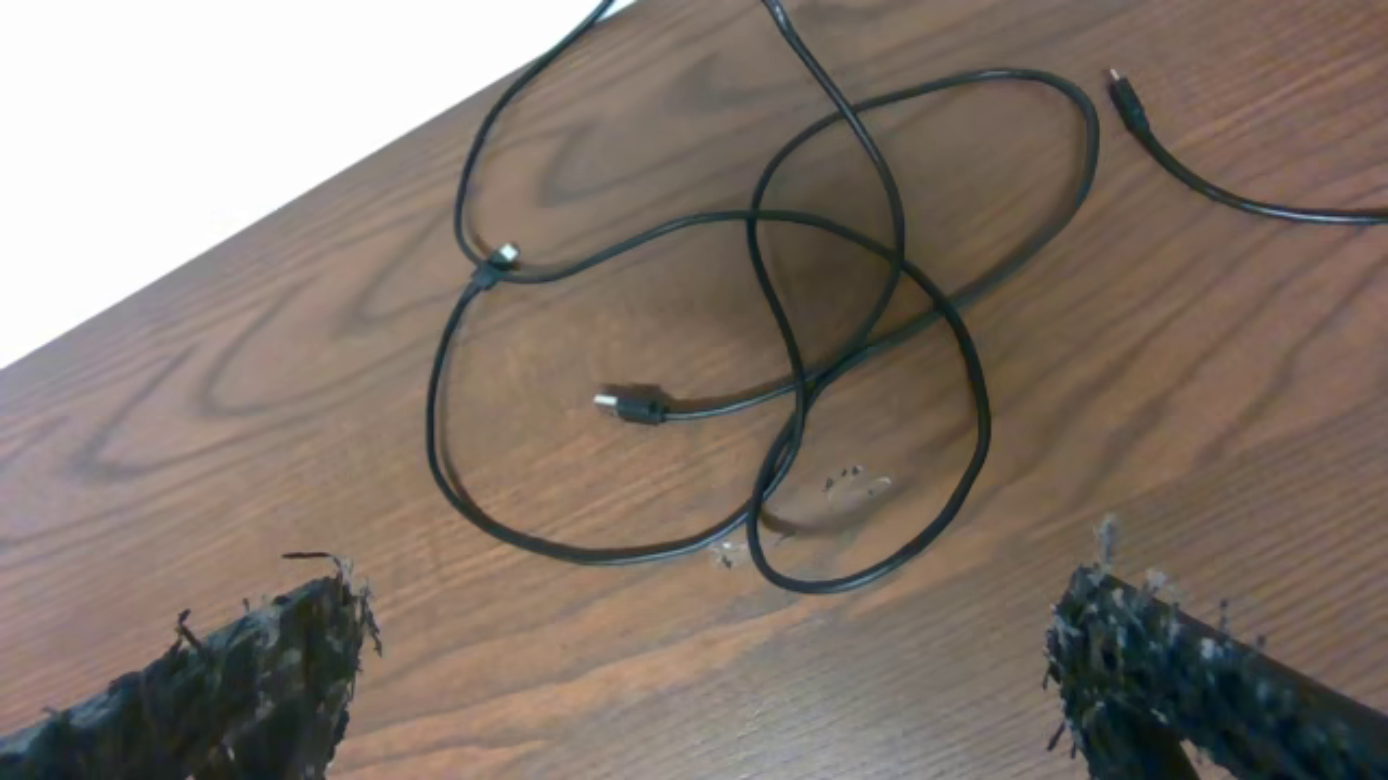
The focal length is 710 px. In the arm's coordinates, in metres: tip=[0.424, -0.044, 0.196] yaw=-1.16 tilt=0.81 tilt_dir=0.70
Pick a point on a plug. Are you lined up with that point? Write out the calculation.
Plug: at (1131, 92)
Where the gripper would land if lowered vertically: (837, 640)
Offset right in the picture ≈ 0.141 m
Offset up in the picture ≈ 0.226 m
Picture right, in the arm's axes = (cos(yaw), sin(yaw)) = (cos(-1.16), sin(-1.16)) = (0.399, -0.917)
Picture up, in the arm's axes = (-sin(yaw), cos(yaw)) = (0.917, 0.399)
Move = offset right * picture right + offset up * picture up = 0.141 * (0.399, -0.917) + 0.226 * (0.917, 0.399) = (0.264, -0.039) m
Target = tip + move = (0.424, -0.044) + (0.264, -0.039) = (0.688, -0.083) m
Length of the move = sqrt(0.264^2 + (-0.039)^2) = 0.267 m
Lined up (within 0.02 m)? 0.267 >= 0.02, so no
